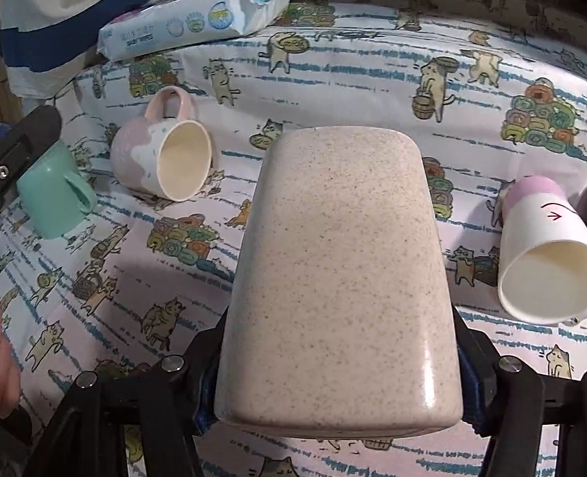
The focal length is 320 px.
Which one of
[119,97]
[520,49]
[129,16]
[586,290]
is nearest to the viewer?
[586,290]

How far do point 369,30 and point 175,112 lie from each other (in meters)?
0.23

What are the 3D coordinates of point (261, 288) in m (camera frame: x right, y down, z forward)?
(-0.008, 0.013, 0.081)

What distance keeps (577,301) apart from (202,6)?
391mm

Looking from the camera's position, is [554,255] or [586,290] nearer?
[586,290]

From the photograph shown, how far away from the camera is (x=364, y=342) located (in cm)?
7.2

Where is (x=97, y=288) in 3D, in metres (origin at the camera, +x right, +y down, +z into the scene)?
(-0.176, 0.046, 0.245)

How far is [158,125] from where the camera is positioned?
28.2 centimetres

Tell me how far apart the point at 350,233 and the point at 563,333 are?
0.21 metres

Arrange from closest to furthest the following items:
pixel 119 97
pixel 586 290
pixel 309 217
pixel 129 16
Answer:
pixel 309 217, pixel 586 290, pixel 129 16, pixel 119 97

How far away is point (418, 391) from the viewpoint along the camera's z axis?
0.214 ft

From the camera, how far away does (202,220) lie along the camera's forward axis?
0.994 ft

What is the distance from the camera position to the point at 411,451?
0.452ft

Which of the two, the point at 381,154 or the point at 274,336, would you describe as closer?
the point at 274,336

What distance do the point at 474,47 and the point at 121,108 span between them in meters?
0.40

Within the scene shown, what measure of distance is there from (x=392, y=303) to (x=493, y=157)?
0.770 ft

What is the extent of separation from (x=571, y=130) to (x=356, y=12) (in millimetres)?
248

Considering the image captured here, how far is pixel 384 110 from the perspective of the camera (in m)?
0.24

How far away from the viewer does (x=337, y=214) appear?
8.6cm

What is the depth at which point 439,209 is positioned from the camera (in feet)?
0.92

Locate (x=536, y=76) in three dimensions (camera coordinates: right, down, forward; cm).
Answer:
(18.6, -12.6, 17.2)

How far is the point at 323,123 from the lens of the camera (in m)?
0.28

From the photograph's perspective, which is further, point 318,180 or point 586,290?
point 586,290
